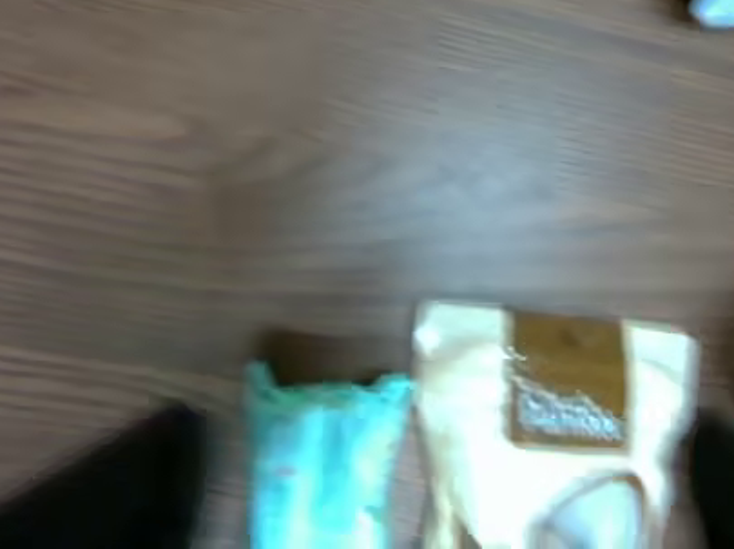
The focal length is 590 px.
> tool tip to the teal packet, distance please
My estimate: 18.9 centimeters.
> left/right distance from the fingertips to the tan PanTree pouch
Close to 5.8 centimeters to the right.
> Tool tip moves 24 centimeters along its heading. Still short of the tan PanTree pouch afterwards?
No
